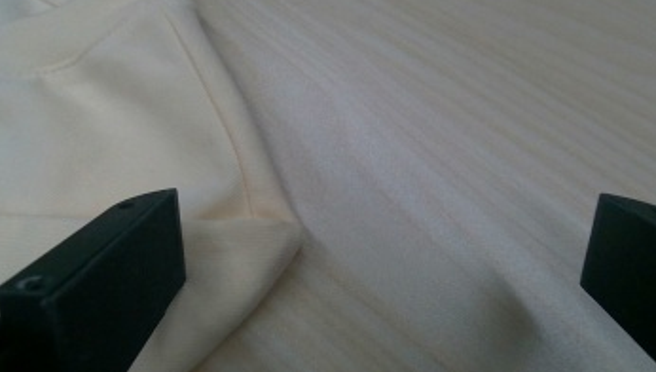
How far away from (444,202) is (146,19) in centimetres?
11.0

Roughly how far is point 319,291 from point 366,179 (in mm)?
35

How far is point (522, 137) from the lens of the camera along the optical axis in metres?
0.13

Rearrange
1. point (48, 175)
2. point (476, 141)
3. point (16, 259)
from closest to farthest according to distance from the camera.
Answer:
point (16, 259) < point (48, 175) < point (476, 141)

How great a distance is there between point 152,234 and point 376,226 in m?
0.06

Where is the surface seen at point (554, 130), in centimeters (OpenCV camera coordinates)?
(7.4, -1.8, 13.1)

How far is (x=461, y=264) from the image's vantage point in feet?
0.36

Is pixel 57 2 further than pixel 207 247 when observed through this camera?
Yes

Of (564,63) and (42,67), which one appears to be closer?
(42,67)

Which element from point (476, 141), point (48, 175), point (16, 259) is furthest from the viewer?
point (476, 141)

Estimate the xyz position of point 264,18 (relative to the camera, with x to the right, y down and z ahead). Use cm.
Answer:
(-2.2, -5.9, 14.4)

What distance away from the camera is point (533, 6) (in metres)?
0.16

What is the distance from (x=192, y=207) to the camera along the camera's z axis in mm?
93

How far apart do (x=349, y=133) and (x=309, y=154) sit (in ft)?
0.05

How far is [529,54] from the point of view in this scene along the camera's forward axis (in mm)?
145

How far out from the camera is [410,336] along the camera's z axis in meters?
0.10

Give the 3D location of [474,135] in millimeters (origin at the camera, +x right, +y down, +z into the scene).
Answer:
(47, -16, 129)

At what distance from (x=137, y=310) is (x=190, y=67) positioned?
0.252ft

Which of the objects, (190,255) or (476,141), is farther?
(476,141)

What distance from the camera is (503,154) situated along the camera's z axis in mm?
127

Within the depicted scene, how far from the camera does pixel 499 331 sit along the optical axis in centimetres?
10.4

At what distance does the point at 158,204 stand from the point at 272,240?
0.99 inches

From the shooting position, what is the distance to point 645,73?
0.14 metres
